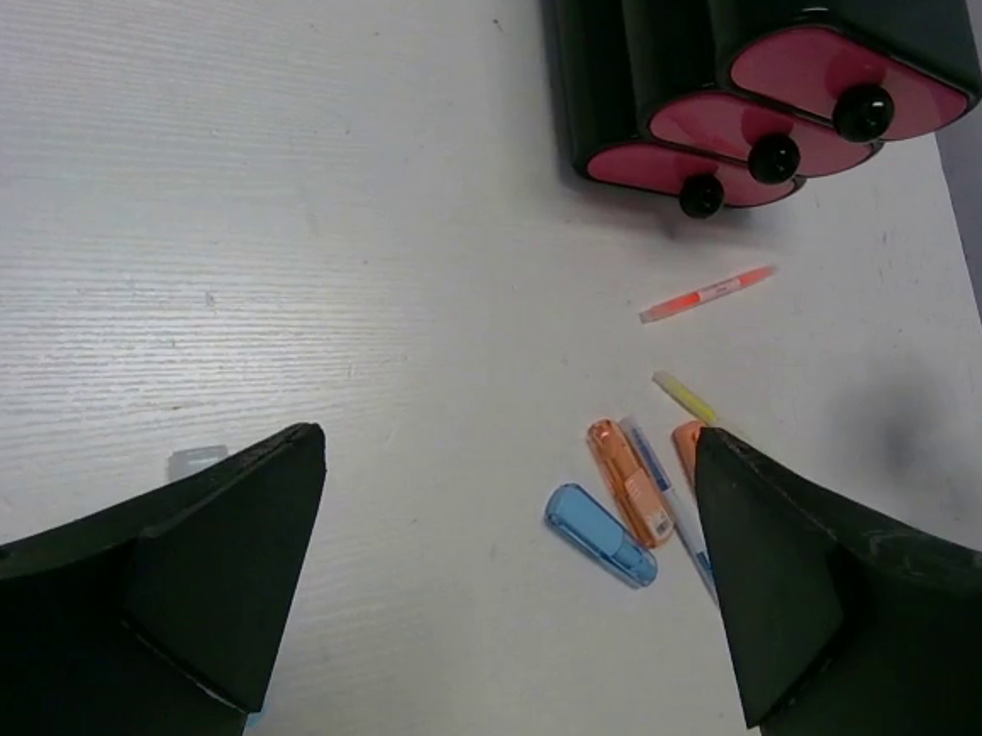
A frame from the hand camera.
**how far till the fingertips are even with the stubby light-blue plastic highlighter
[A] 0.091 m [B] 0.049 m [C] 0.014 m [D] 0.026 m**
[A]

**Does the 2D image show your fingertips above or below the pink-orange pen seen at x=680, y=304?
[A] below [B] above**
[A]

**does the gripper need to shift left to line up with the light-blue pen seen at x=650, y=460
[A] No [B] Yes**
[A]

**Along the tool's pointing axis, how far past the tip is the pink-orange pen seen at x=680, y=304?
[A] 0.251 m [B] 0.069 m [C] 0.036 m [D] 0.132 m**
[A]

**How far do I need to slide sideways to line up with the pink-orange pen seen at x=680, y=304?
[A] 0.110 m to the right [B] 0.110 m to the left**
[A]

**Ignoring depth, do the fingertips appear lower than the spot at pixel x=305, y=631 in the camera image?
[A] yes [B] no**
[B]

